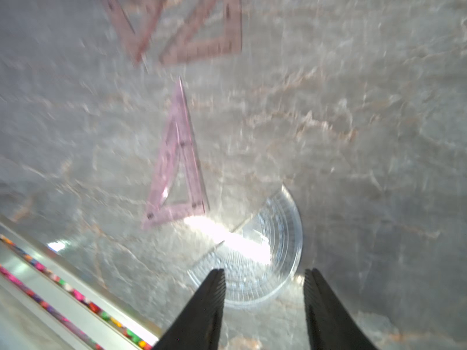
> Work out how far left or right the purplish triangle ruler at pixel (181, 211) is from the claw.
left: 7.0 cm
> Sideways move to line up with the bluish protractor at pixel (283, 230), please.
right: 1.5 cm
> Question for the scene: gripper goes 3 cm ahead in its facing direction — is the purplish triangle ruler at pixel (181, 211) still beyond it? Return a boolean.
true
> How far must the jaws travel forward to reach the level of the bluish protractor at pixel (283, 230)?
5.1 cm
